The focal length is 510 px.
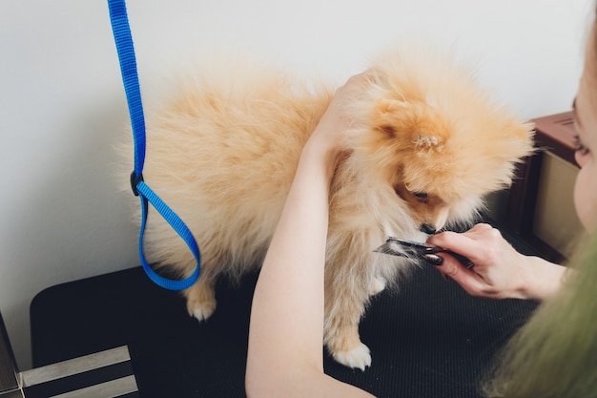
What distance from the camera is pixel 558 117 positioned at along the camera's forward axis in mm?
1262

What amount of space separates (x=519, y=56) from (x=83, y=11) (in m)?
0.98

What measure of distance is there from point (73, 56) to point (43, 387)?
0.55 meters

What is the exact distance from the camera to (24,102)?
0.92 metres

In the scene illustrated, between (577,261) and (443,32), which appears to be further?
(443,32)

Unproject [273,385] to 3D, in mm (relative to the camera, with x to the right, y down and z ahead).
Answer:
(-28, 208, 573)

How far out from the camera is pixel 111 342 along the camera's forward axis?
3.10 feet

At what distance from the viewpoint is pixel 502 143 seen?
71cm

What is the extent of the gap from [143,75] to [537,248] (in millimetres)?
1048

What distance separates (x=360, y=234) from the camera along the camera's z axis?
2.64ft

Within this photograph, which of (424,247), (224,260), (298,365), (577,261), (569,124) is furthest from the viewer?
(569,124)

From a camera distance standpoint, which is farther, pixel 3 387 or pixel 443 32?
pixel 443 32

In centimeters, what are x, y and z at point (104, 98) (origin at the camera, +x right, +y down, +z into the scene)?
(-36, -19, 96)

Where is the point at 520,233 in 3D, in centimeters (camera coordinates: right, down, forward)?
(59, 9, 137)

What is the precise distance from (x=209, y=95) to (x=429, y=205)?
15.9 inches

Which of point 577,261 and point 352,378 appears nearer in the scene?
point 577,261

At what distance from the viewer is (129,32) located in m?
0.67

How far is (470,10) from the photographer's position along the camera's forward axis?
1.14 m

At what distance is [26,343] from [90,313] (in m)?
0.24

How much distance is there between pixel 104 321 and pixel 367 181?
595 millimetres

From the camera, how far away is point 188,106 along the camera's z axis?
86 centimetres

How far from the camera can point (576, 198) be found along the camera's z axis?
47cm

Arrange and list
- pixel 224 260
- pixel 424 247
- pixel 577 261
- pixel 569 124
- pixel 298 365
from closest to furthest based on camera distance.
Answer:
pixel 577 261 < pixel 298 365 < pixel 424 247 < pixel 224 260 < pixel 569 124
